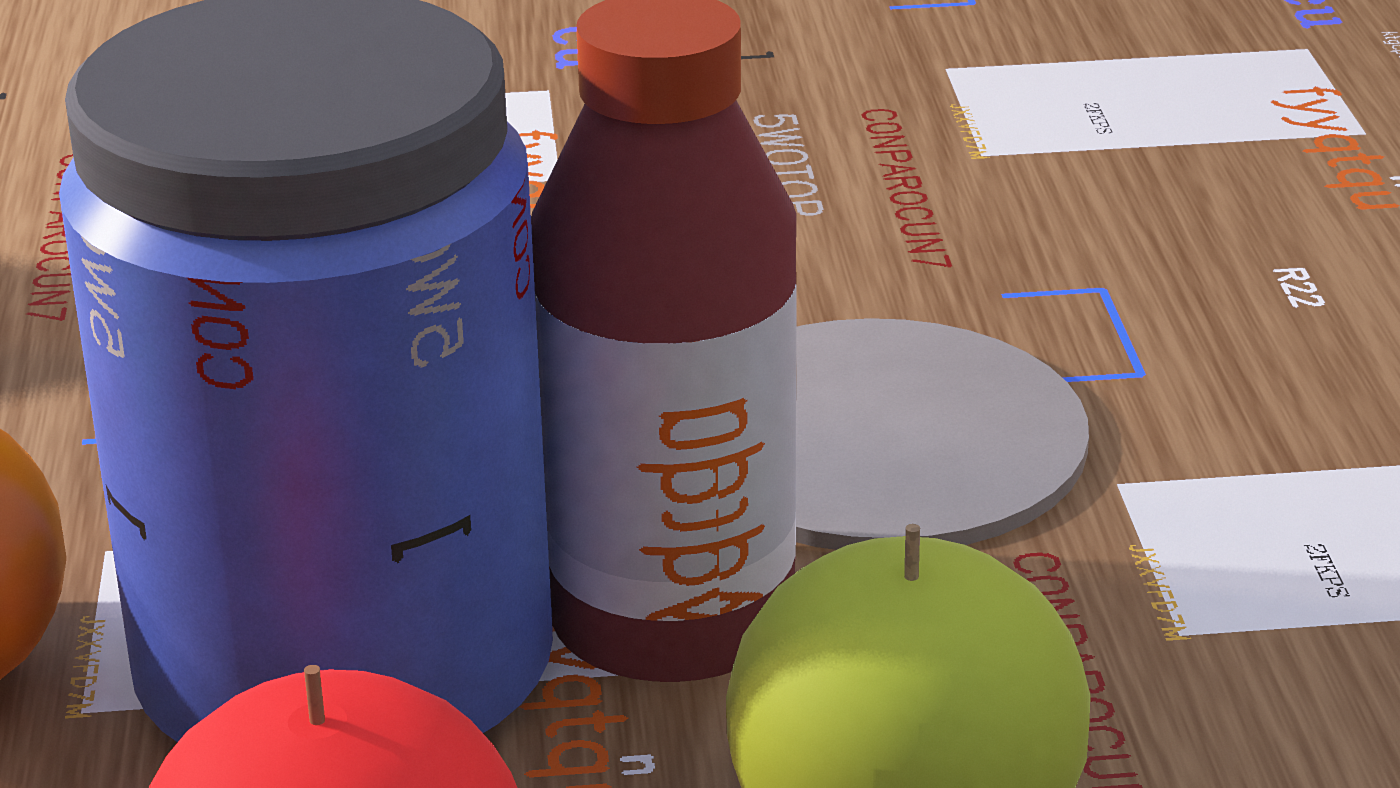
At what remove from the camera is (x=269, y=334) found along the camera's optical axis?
0.473 meters

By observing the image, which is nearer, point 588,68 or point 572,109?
point 588,68

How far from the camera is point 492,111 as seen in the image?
486 millimetres

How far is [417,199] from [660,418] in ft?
0.245

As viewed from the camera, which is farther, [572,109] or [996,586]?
[572,109]

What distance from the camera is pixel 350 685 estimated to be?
45.9cm

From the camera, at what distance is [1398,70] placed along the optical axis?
79.7cm

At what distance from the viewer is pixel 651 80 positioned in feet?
1.639

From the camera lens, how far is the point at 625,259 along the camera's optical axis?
51.0 centimetres

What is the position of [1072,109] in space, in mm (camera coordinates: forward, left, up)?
(778, -104, 79)

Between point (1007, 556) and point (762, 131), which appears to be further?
point (762, 131)

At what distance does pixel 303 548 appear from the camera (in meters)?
0.496

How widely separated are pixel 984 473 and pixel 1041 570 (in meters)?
0.033

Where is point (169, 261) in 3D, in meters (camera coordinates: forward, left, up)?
(0.472, 0.089, 0.022)

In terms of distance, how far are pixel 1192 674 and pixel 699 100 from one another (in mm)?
155

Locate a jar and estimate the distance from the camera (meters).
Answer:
(312,351), 0.476 meters

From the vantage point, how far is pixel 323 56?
49.8 centimetres

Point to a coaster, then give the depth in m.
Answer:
(927, 433), 0.627 m

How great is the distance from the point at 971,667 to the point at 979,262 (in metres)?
0.248
